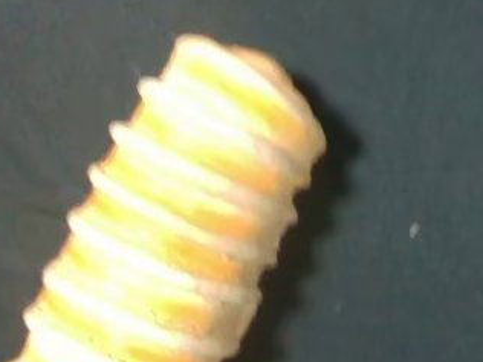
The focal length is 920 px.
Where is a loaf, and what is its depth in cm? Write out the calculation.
Position in the image: (167, 260)
Edges: (68, 222), (256, 305)
Size in the image = √((256 − 68)² + (305 − 222)²) = 206 px
True size ≈ 6.4 cm
Distance from the camera = focal length × true size ÷ size in the image = 920 × 6.4 ÷ 206 = 28.6 cm
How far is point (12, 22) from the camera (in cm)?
29.7
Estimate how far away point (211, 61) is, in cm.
28.4
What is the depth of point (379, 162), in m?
0.295
